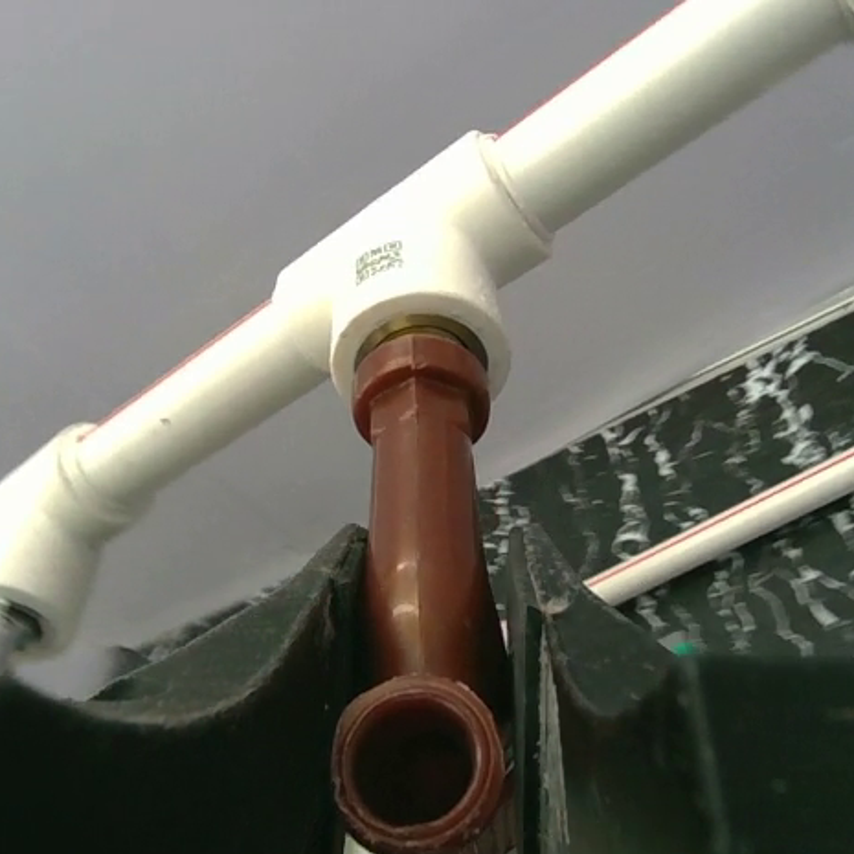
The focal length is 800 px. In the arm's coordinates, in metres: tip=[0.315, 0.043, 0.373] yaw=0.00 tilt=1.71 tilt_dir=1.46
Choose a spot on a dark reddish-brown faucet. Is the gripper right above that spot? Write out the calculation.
Dark reddish-brown faucet: at (423, 794)
Where the gripper would land: (438, 543)
Gap right in the image ≈ 0.008 m
Gap up in the image ≈ -0.055 m
Image right, in the arm's axes = (cos(yaw), sin(yaw)) = (cos(0.00), sin(0.00)) = (1.000, 0.000)
Image up, in the arm's axes = (-sin(yaw), cos(yaw)) = (0.000, 1.000)
Move = gap right × image right + gap up × image up = 0.008 × (1.000, 0.000) + (-0.055) × (0.000, 1.000) = (0.008, -0.055) m
Target = tip + move = (0.315, 0.043) + (0.008, -0.055) = (0.323, -0.012) m
Length of the move = √(0.008² + (-0.055)²) = 0.056 m
Lined up (within 0.02 m)? 0.056 ≥ 0.02, so no
